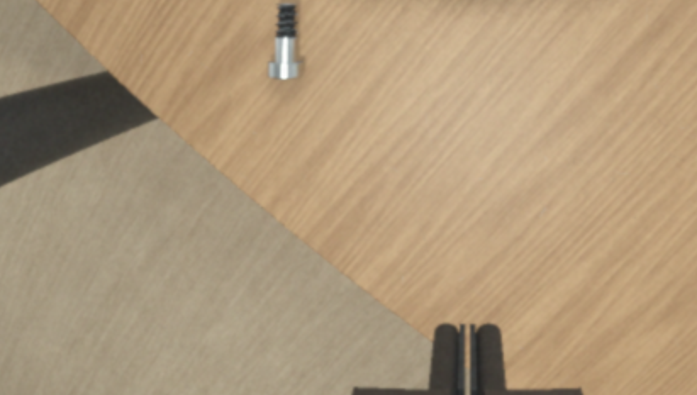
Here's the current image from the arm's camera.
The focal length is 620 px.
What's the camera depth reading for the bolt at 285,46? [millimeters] about 399 millimetres
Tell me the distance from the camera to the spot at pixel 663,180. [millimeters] about 394 millimetres
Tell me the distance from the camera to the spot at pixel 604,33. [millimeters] about 373 millimetres
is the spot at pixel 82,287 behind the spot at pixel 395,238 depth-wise yes
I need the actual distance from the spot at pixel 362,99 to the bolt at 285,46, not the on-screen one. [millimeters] about 63 millimetres
